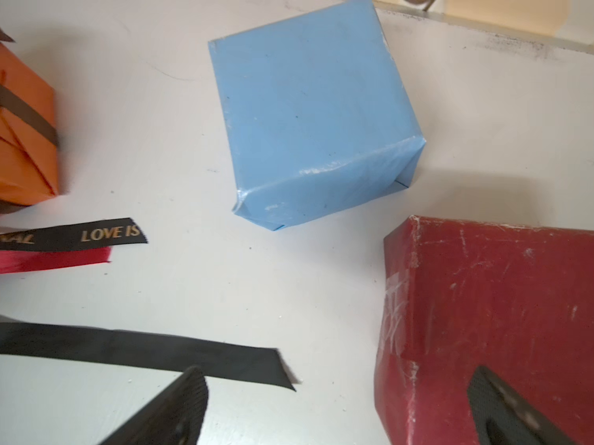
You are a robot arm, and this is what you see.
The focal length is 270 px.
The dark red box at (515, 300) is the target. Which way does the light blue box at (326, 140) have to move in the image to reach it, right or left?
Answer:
right
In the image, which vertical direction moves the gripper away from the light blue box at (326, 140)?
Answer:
down
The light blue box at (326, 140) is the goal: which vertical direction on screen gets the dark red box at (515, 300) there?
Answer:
up
